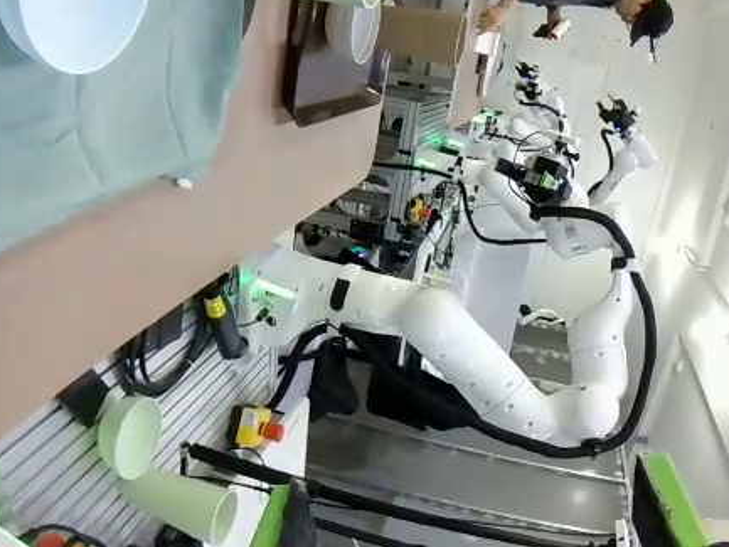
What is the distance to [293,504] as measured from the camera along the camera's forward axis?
118 millimetres

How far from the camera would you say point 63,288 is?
0.40 metres

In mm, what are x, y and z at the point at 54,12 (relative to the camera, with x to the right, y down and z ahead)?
(-174, -141, 287)

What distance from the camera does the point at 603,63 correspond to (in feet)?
12.75

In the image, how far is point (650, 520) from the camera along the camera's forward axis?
0.347 ft

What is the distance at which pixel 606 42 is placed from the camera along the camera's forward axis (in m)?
3.81

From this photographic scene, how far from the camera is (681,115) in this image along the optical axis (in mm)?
4003

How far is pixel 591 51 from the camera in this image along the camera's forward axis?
3.85 metres

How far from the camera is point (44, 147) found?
0.33 m

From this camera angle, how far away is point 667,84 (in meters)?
3.92

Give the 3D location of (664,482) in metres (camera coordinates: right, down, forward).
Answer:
(0.059, 0.043, 0.108)
